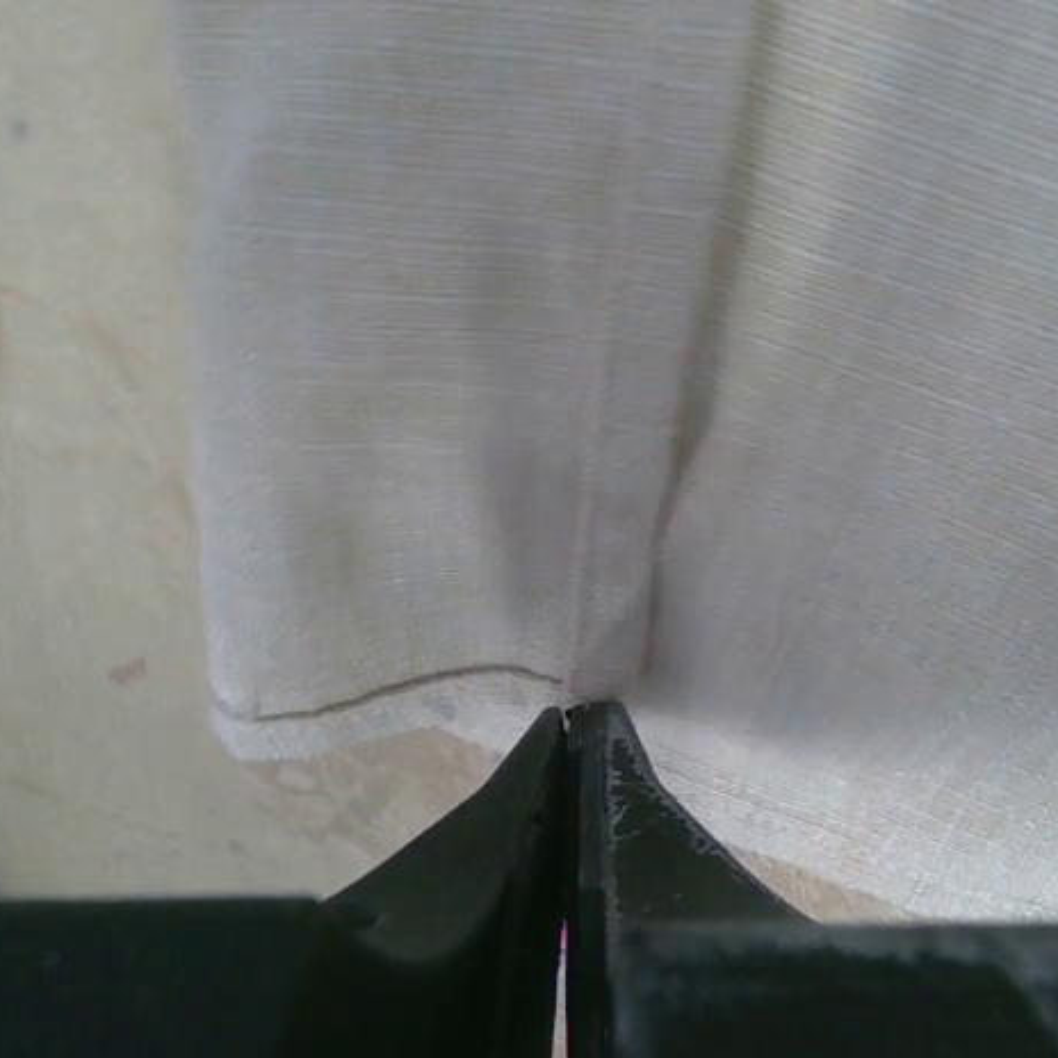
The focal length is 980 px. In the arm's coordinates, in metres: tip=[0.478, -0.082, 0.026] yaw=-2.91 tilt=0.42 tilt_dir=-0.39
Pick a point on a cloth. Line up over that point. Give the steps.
Cloth: pixel (915, 386)
Going straight down, the gripper lands at: (608, 683)
Gap right in the picture ≈ 0.038 m
Gap up in the picture ≈ 0.057 m
Picture right, in the arm's axes = (cos(yaw), sin(yaw)) = (cos(-2.91), sin(-2.91)) = (-0.973, -0.230)
Picture up, in the arm's axes = (-sin(yaw), cos(yaw)) = (0.230, -0.973)
Move = gap right * picture right + gap up * picture up = 0.038 * (-0.973, -0.230) + 0.057 * (0.230, -0.973) = (-0.024, -0.064) m
New position = tip + move = (0.478, -0.082) + (-0.024, -0.064) = (0.454, -0.146) m
Distance to move = sqrt((-0.024)^2 + (-0.064)^2) = 0.068 m
Lined up already (within 0.02 m)? 0.068 >= 0.02, so no
